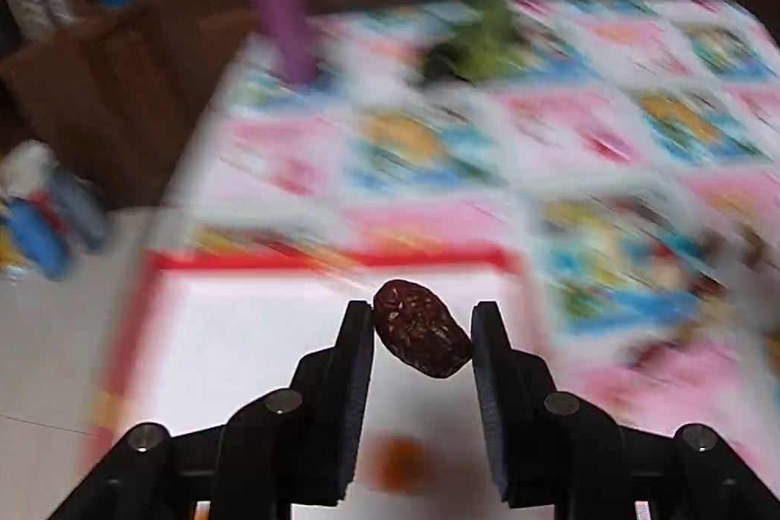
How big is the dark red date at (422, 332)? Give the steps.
Physical size ≈ 3.0 cm
Edge pixels: (379, 289), (459, 369)
Size in pixels = sqrt((459 - 379)^2 + (369 - 289)^2) = 113 px
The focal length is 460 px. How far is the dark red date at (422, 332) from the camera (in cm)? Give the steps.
Distance = focal length * physical size / size in pixels = 460 * 3.0 / 113 = 12.2 cm
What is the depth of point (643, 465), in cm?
6.3
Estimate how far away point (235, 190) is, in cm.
39.0
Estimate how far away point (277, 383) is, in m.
0.255
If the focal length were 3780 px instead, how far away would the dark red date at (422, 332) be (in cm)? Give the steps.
Distance = focal length * physical size / size in pixels = 3780 * 3.0 / 113 = 100.4 cm
